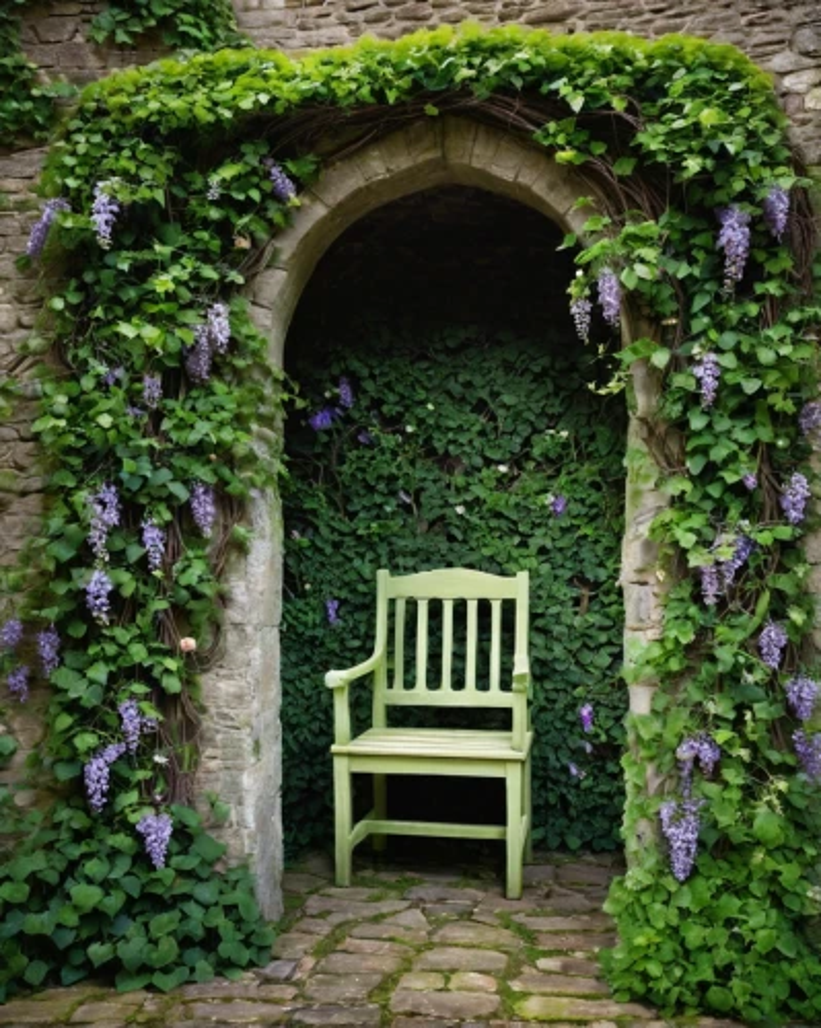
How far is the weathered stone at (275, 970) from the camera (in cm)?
296.5
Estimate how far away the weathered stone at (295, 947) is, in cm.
315.8
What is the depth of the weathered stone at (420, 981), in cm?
286.1
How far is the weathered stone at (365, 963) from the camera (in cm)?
299.6
